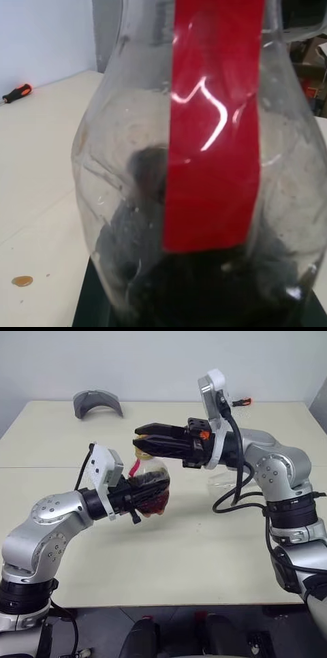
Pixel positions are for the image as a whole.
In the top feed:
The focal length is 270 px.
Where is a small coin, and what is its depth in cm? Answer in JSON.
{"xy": [22, 281], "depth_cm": 26.2}
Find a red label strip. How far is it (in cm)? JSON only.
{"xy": [213, 136], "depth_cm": 6.0}
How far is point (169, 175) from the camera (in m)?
0.06
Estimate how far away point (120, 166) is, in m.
0.08
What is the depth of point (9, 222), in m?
0.32
